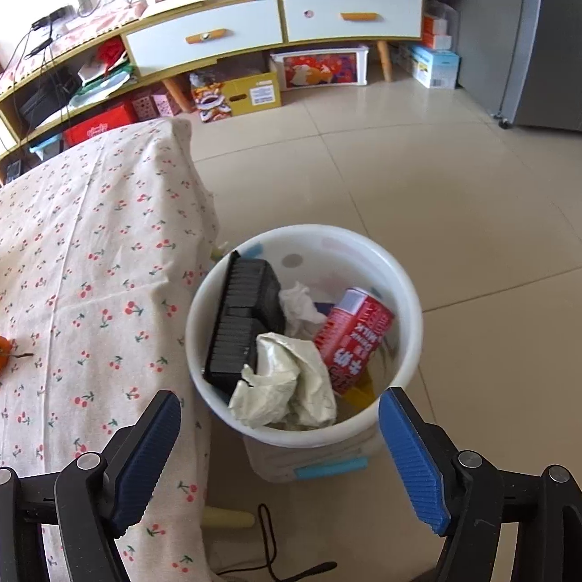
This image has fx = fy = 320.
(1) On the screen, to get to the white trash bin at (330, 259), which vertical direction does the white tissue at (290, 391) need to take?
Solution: Up
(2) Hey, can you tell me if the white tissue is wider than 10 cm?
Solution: Nope
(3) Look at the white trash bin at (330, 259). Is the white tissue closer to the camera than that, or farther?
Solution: Closer
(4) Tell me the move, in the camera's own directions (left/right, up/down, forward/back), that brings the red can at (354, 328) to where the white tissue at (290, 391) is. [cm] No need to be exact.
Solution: Left 5 cm, down 4 cm and back 5 cm
